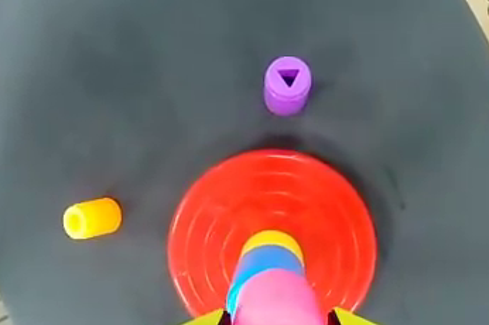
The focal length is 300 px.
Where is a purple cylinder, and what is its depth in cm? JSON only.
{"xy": [289, 81], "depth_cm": 19.5}
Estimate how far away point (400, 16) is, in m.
0.232
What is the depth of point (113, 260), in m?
0.243
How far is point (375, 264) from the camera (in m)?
0.228
